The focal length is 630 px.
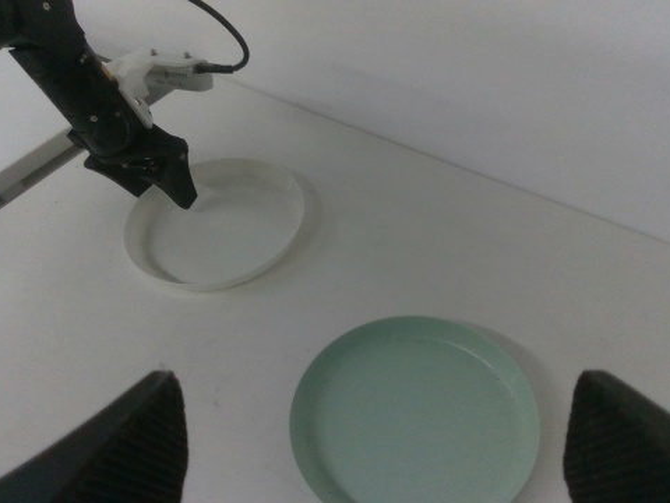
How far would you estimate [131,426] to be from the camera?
0.094m

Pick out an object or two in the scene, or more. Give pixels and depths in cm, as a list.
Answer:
- white bowl [225,222]: 66.0 cm
- mint bowl [416,411]: 49.6 cm

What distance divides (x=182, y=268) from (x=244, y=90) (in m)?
0.306

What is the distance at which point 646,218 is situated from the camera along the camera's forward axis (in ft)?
1.916

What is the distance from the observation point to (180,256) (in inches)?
24.98

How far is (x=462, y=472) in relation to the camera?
0.460m

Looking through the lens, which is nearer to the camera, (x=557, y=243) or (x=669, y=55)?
(x=669, y=55)

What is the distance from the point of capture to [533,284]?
1.877 ft

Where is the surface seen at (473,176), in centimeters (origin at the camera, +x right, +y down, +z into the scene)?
(14.9, -8.0, 67.5)

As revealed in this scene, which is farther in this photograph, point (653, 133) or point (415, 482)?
point (653, 133)

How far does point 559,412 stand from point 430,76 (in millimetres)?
343

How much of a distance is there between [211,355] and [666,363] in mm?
377

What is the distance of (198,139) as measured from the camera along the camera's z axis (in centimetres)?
76.4

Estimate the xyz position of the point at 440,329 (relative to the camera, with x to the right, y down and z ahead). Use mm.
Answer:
(90, 66, 536)

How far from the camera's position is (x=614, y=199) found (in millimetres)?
592

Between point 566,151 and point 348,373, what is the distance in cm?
29.1

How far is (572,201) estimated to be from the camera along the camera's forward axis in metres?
0.626

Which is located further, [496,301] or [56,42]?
[496,301]
